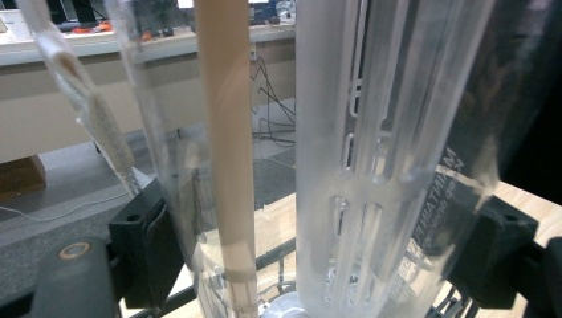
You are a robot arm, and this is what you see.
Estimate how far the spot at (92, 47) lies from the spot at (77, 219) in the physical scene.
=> Around 0.77 meters
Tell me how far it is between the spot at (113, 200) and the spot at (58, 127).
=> Around 0.42 meters
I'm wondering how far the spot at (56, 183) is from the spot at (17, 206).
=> Around 0.20 meters
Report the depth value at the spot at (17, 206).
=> Around 1.42 meters
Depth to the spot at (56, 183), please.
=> Around 1.57 meters
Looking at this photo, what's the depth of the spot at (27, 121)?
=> Around 1.17 meters
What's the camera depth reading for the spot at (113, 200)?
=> Around 1.44 meters
